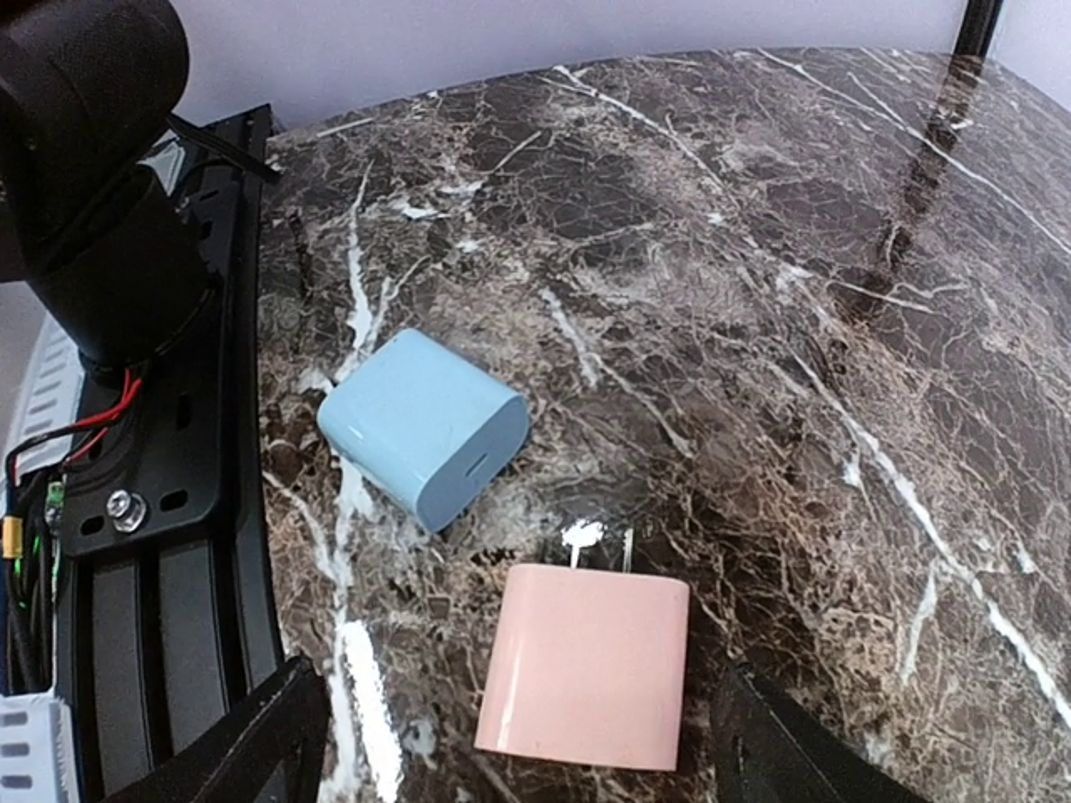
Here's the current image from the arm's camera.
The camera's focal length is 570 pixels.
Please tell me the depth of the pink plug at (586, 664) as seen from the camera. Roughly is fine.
11 centimeters
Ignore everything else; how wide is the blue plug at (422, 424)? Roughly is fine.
5 centimeters
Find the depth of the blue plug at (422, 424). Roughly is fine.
14 centimeters
